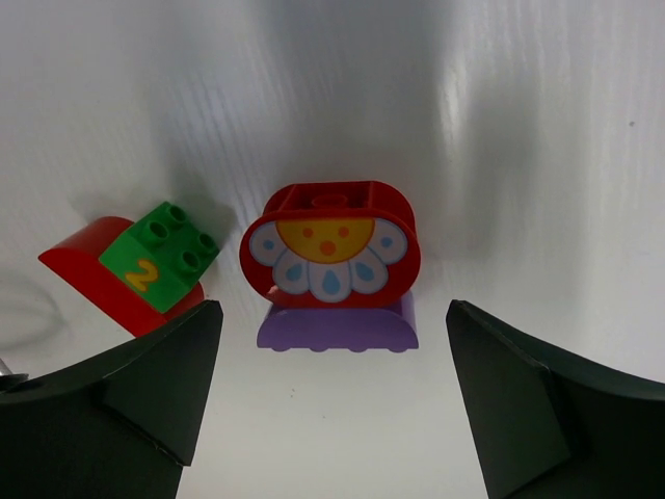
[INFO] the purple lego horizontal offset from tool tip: 0.2 in left.
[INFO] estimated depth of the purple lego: 6.1 in.
